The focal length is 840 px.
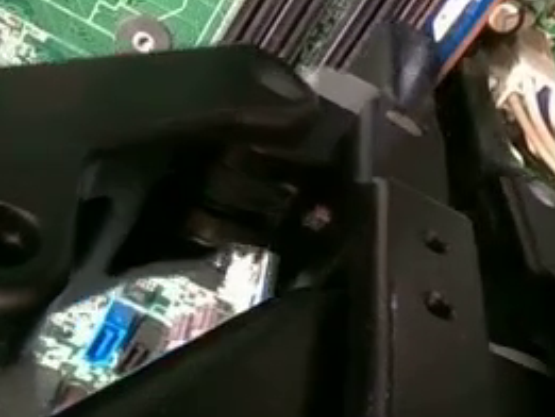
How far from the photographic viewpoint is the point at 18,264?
7.2cm

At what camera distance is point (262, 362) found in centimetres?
7.7

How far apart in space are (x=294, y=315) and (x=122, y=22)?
115 millimetres

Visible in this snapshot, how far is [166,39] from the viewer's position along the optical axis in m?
0.182

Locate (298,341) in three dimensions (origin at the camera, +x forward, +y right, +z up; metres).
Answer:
(0.081, 0.002, -0.012)

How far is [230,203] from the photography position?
0.354 ft

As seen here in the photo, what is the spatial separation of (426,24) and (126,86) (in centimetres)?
8.1

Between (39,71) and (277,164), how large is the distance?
1.21 inches

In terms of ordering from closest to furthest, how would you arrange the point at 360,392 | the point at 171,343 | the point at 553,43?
the point at 360,392
the point at 553,43
the point at 171,343

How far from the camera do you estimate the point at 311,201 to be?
11.1cm

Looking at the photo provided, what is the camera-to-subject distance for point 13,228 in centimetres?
7.5

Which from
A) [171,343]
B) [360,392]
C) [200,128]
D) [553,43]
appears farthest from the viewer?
[171,343]

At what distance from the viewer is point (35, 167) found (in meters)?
0.080

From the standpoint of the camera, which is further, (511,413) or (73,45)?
(73,45)

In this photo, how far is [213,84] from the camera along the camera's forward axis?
0.340ft

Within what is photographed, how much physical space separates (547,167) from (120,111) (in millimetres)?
85

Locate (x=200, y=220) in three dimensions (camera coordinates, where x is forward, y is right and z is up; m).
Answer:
(0.107, -0.009, -0.001)

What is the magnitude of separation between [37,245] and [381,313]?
30mm

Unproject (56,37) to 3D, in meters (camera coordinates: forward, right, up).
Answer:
(0.186, -0.048, 0.037)

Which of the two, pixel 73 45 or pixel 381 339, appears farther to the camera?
pixel 73 45

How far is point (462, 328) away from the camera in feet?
0.264

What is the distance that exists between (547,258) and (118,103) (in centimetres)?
5.5

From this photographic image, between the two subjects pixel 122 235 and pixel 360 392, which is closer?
pixel 360 392
